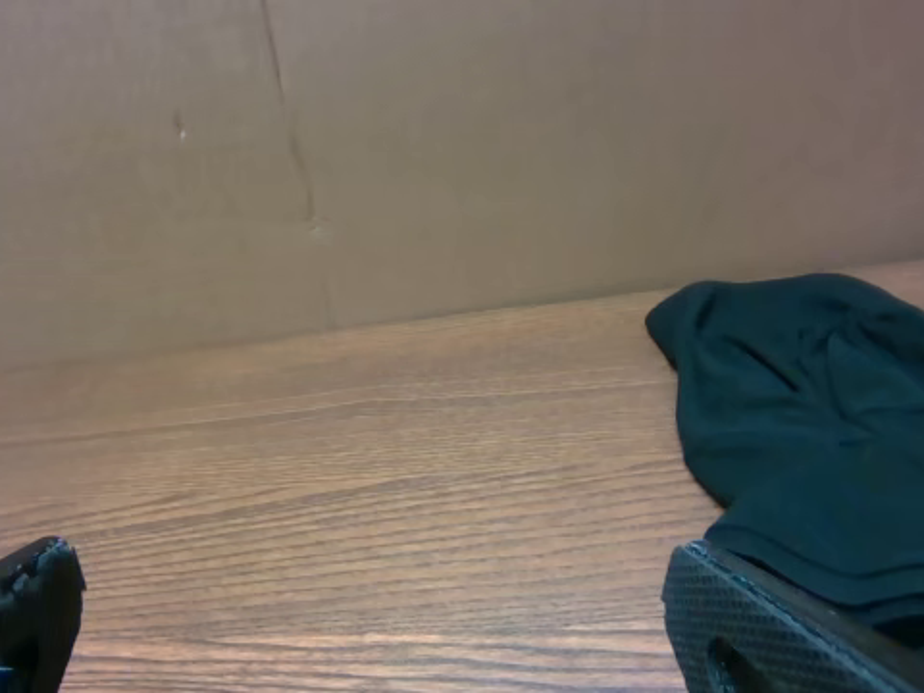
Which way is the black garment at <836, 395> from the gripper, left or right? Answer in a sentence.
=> Relative to the end effector, the black garment at <836, 395> falls on the right.
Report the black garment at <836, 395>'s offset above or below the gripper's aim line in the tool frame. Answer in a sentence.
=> The up/down offset of the black garment at <836, 395> from the tool axis, in the tool frame, is 11.7 centimetres down.
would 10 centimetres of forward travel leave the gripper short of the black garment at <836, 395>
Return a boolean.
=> true
